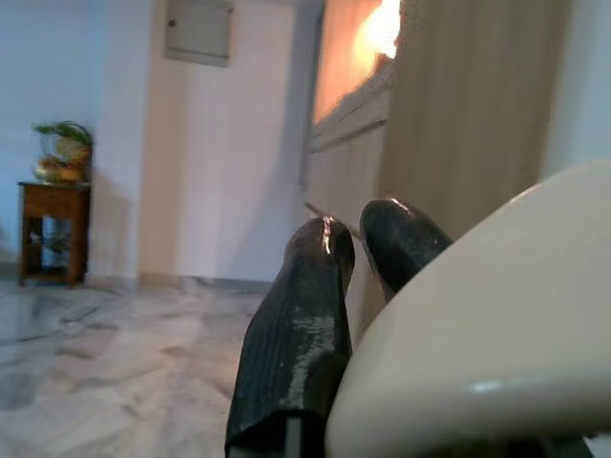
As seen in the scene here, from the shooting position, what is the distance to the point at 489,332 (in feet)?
0.198

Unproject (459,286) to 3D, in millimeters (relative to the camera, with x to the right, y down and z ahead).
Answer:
(27, 11, 68)

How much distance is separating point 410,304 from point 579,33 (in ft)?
3.635

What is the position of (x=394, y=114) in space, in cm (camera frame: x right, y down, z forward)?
(20.6, -25.1, 89.7)

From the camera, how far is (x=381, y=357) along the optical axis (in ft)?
0.240

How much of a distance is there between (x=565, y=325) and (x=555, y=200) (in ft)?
0.078

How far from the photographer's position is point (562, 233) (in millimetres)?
61

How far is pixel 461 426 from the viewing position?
0.062m

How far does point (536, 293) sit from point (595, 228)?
13 millimetres

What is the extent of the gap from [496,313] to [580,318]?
0.037 ft

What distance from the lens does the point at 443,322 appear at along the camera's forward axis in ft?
0.218

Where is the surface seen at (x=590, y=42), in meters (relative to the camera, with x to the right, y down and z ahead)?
(0.633, -0.401, 0.862)

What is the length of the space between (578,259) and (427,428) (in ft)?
0.119

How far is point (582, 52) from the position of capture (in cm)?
87.5

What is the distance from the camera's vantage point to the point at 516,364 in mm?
55

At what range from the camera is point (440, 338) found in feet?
0.214

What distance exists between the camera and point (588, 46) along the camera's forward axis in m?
0.866

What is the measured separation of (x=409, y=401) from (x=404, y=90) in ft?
3.016
